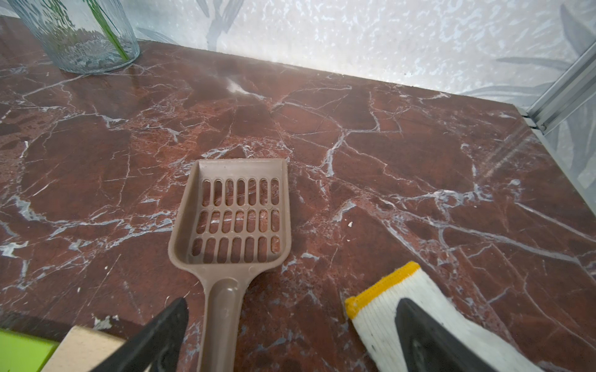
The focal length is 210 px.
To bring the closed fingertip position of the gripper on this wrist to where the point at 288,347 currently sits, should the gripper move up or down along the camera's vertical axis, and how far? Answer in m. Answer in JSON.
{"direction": "down", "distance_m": 0.049}

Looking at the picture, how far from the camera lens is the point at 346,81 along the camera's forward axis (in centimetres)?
35.5

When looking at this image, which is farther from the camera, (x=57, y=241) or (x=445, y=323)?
(x=57, y=241)

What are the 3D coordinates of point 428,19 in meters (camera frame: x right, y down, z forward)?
(0.215, -0.245, 0.327)

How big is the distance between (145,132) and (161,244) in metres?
0.148

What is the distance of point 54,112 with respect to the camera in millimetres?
266

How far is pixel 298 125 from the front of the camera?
0.278 meters

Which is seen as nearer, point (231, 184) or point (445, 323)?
point (445, 323)

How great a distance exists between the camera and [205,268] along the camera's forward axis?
14.2cm

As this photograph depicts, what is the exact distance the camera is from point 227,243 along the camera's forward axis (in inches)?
6.97

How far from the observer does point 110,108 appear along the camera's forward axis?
0.277 meters

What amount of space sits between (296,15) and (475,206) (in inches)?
14.77

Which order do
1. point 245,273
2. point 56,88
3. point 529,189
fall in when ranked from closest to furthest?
point 245,273
point 529,189
point 56,88

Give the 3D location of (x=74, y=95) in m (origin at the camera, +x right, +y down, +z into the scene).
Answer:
(-0.301, -0.119, 0.289)

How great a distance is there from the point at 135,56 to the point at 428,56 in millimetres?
502

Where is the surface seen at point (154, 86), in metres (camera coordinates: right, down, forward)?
(-0.205, -0.141, 0.314)

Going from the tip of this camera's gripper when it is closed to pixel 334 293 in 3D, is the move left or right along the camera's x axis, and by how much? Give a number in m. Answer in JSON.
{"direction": "right", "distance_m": 0.032}

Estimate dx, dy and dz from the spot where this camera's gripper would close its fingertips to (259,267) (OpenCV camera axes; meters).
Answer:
(-0.022, 0.001, 0.049)

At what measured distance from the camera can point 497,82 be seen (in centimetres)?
36.0

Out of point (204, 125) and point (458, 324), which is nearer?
point (458, 324)

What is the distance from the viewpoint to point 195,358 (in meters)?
0.132

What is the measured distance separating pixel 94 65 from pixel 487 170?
1.866 ft

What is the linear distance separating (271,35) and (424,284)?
16.70 inches

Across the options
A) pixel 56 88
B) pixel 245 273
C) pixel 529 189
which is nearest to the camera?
pixel 245 273

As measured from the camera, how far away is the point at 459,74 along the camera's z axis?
365mm

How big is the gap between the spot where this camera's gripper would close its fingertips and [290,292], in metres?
0.066

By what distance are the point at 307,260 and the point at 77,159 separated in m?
0.260
